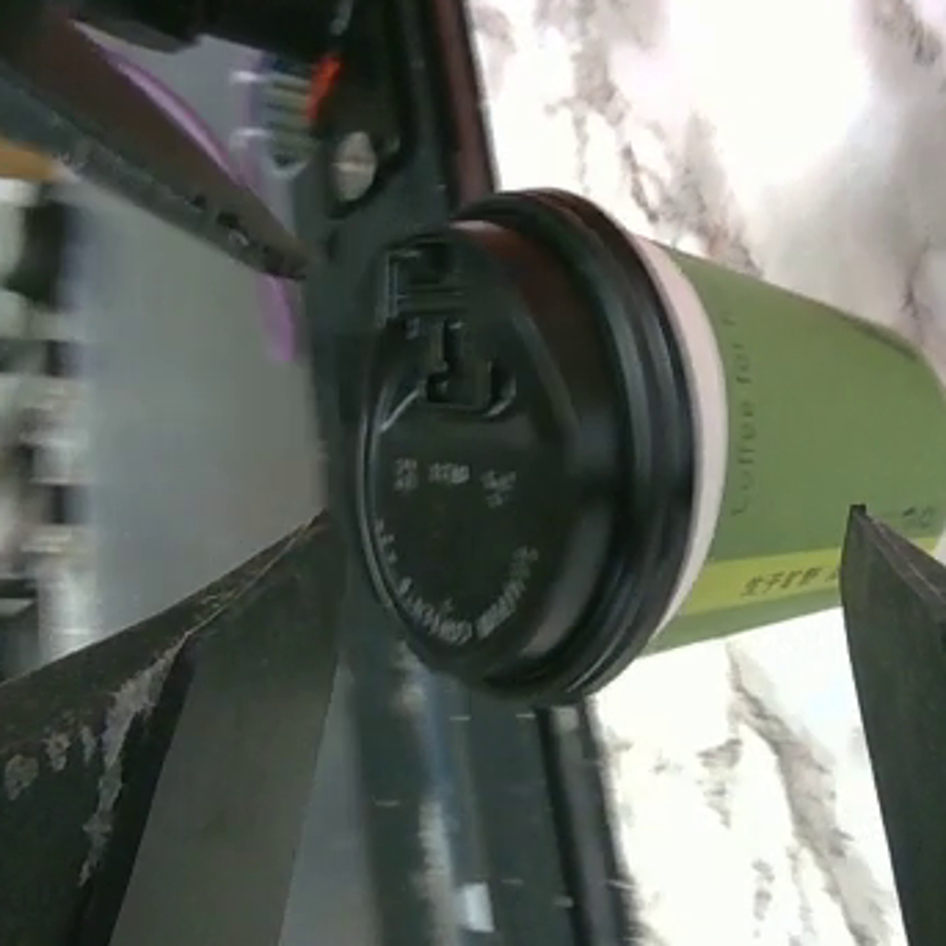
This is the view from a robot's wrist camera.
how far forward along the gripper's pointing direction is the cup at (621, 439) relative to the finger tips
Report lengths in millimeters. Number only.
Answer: 18
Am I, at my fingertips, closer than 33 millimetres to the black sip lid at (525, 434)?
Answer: yes
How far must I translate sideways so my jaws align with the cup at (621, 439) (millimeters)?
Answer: right by 4
